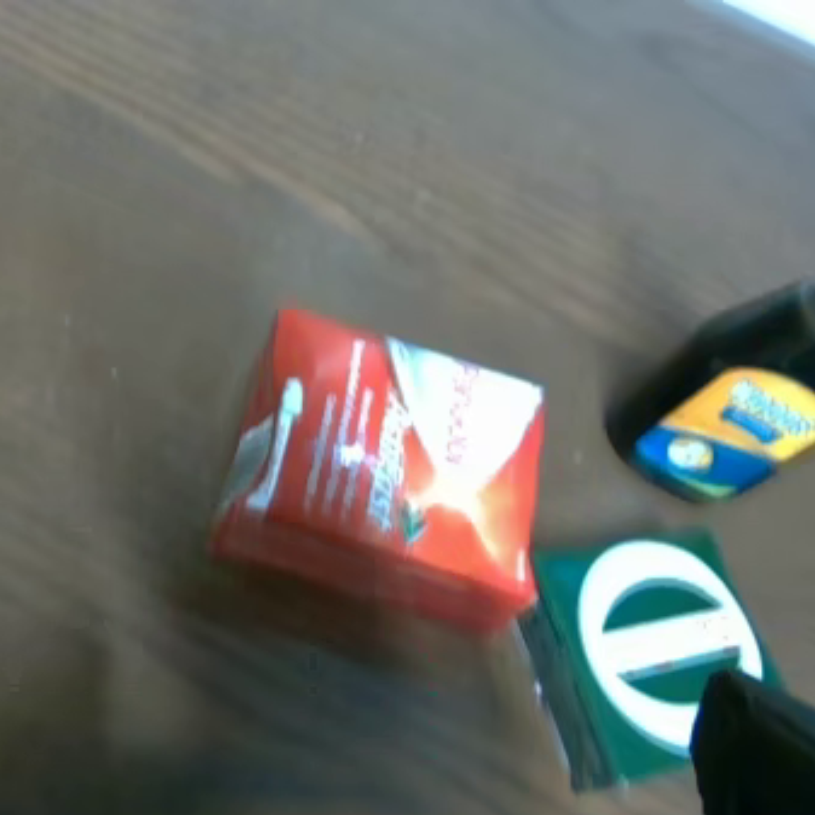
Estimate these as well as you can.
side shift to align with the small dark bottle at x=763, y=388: right by 13 centimeters
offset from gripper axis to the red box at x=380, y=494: right by 2 centimeters / down by 3 centimeters
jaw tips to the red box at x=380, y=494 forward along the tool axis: 11 centimeters
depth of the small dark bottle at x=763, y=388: 23 centimeters
